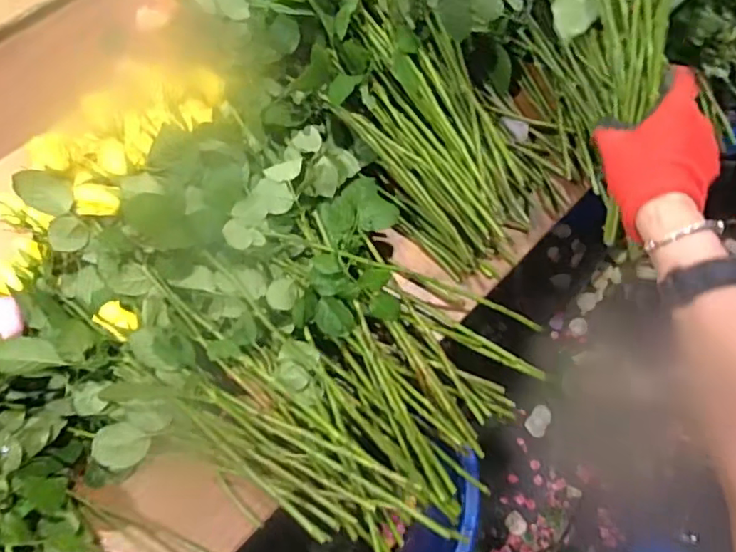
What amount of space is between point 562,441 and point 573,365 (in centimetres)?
20.0

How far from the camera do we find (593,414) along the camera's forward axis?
4.686 feet

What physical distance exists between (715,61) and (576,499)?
1.049 meters

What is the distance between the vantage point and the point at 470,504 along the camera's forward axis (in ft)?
2.783

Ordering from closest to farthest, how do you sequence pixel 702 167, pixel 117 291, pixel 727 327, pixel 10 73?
pixel 727 327, pixel 702 167, pixel 117 291, pixel 10 73

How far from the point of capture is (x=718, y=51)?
0.738 metres

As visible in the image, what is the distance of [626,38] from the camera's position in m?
0.459

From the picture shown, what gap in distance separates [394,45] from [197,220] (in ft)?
0.986

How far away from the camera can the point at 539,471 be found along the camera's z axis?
4.496 feet

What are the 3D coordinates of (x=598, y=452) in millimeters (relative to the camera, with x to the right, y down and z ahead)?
(593, 455, 1420)

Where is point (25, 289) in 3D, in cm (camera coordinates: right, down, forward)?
(-37.1, 1.5, 61.4)

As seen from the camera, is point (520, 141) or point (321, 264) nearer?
point (321, 264)

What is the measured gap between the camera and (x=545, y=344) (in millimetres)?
1476

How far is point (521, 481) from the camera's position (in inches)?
53.38

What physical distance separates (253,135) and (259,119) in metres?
0.019

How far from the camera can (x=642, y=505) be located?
4.376ft

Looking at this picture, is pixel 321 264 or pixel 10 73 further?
pixel 10 73

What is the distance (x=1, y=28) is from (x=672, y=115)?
87.9 centimetres

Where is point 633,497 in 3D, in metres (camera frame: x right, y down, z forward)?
(0.653, 0.543, 1.350)

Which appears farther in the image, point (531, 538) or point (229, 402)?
point (531, 538)

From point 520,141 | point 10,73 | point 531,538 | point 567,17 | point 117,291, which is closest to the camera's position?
point 567,17

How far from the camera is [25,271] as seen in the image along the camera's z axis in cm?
63.5

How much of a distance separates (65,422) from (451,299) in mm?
447
